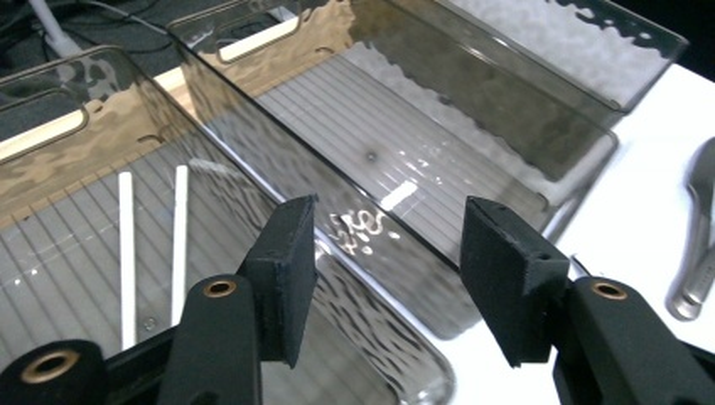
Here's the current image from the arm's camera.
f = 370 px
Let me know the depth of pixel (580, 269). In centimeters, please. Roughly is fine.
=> About 26 cm from the camera.
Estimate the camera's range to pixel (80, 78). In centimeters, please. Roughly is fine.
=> 22 cm.
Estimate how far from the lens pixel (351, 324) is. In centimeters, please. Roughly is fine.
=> Maybe 20 cm.
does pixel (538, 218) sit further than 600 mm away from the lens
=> No
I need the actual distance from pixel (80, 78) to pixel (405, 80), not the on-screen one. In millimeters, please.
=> I get 236 mm.
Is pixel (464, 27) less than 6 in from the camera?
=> No
